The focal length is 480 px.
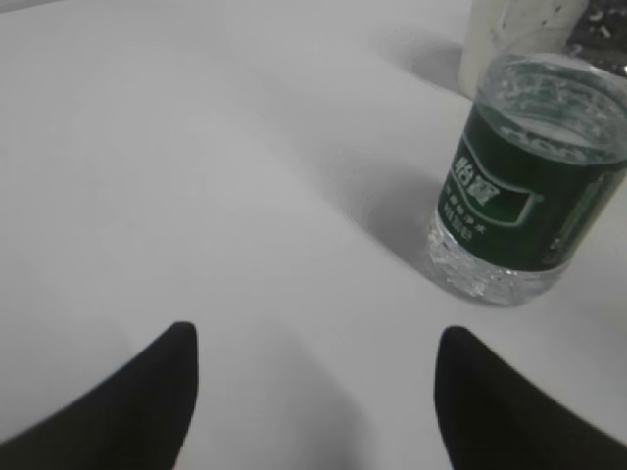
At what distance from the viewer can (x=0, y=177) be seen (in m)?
0.243

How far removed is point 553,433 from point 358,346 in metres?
0.112

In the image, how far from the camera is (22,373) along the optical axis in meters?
0.171

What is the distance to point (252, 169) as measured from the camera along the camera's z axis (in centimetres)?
25.8

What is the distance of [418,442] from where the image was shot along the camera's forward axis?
162 millimetres

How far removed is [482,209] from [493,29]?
0.549 feet

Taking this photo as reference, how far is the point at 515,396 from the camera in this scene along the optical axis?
3.45 inches

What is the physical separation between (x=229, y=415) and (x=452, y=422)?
8.3 centimetres

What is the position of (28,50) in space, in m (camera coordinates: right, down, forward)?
(-0.200, -0.118, 0.341)

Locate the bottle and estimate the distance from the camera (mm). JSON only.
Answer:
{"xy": [519, 196], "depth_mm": 159}

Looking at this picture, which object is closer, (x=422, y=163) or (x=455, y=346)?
(x=455, y=346)

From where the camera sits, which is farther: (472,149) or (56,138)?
(56,138)

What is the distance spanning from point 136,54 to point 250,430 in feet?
0.927

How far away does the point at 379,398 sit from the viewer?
172mm

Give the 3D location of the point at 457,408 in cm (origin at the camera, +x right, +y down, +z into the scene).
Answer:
(3.2, 4.2, 10.7)

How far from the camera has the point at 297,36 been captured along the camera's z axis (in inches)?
15.02

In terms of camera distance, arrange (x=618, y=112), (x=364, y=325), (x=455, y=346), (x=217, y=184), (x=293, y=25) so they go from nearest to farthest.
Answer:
(x=455, y=346) < (x=618, y=112) < (x=364, y=325) < (x=217, y=184) < (x=293, y=25)

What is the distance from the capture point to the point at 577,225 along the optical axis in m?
0.166
